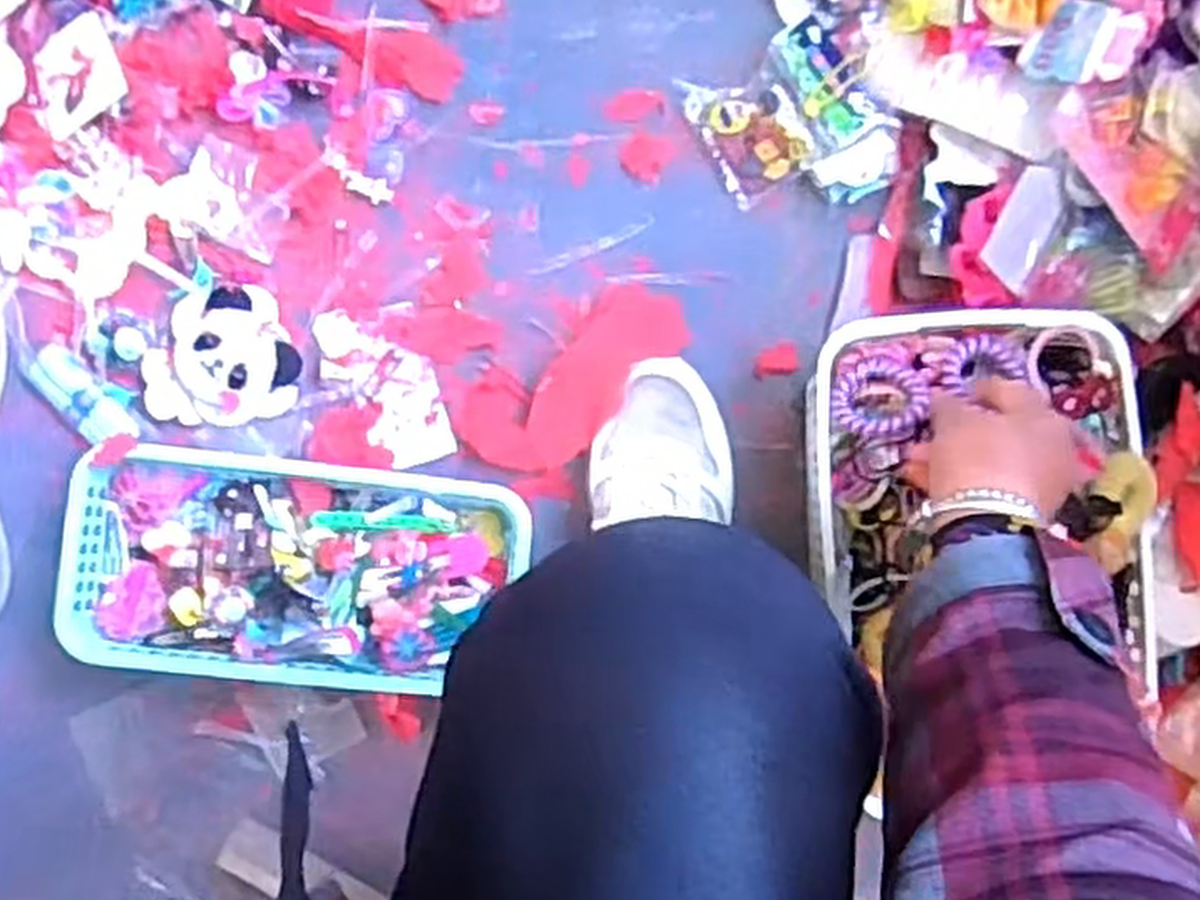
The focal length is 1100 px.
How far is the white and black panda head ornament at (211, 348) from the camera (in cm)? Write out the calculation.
Edges: (140, 364), (303, 364)
Physical size ~ 10.1 cm
Size in pixels = 303 - 140 = 163 px
Distance = focal length * physical size / size in pixels = 1100 * 10.1 / 163 = 68.2 cm
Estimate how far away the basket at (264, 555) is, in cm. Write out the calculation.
Edges: (64, 515), (529, 567)
Physical size ~ 28.4 cm
Size in pixels = sqrt((529 - 64)**2 + (567 - 515)**2) = 468 px
Distance = focal length * physical size / size in pixels = 1100 * 28.4 / 468 = 66.8 cm
